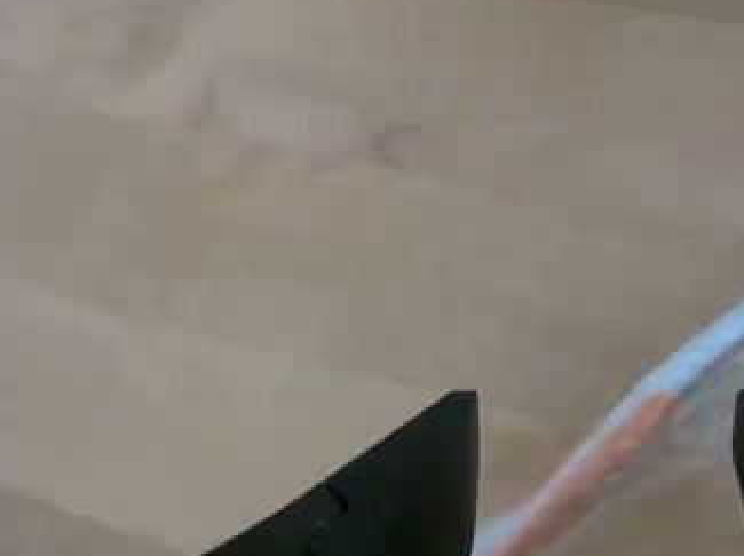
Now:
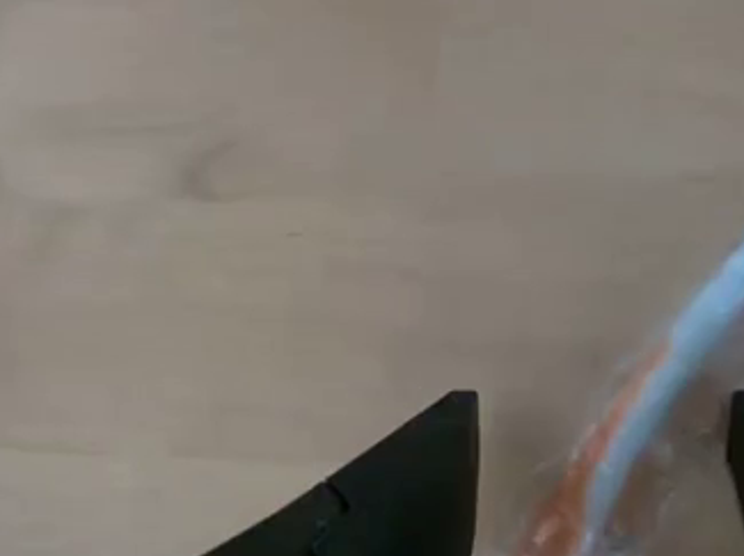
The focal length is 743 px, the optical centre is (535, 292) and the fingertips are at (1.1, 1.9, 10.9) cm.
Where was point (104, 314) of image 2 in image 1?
[289, 238]
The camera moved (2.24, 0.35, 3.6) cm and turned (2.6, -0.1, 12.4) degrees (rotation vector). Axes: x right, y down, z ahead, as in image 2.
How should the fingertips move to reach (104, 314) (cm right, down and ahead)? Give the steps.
Same point in image 1: (289, 238)
Lens distortion: small
Corrected for the turn = (289, 238) rotated by (-2.6, 0.1, -12.4) degrees = (288, 325)
Disparity in x = 288 - 104 = 184 px
Pixels from centre = 288 - 535 = -247 px
Depth = (focal length · move right - pixels from centre · move ahead) / disparity = (743 · 2.24 - (-247) · 3.6) / 184 = (1664.32 - (-889.2)) / 184 = 2553.52 / 184 = 13.9 cm
Right of the camera = (x - centre x) · depth / focal length = (104 - 535) · 13.9 / 743 = -8.1 cm
Down from the camera = (y - centre y) · depth / focal length = (314 - 292) · 13.9 / 743 = 0.4 cm
From the fingertips = (right, down, depth) - fingertips = (-8.1, 0.4, 13.9) - (1.1, 1.9, 10.9) = (-9.2, -1.5, 3.0) cm
Is that point where the fingertips would close? no
